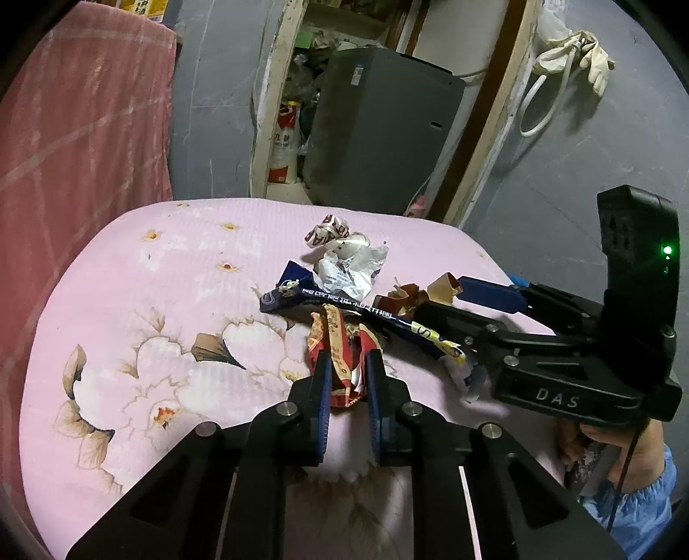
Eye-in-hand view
How far would I have to move to get from the point at x=296, y=172 to the pink floral padded seat near x=142, y=301 in a straight line, in mm? Just the number.
Answer: 1539
Please report the distance between the lens and the point at x=281, y=119. Give it in mm. Just the number.
Answer: 1199
Which of the point at x=287, y=137 and the pink floral padded seat near x=142, y=301 is at the front, depth-wise?
Answer: pink floral padded seat near x=142, y=301
Checking: how far is the point at x=261, y=330 from the crumpled red-orange snack wrapper near x=340, y=344, in mm? Just the number.
Answer: 54
From this vantage point, how far off is the point at x=296, y=172, in mm? Just the number.
Answer: 1475
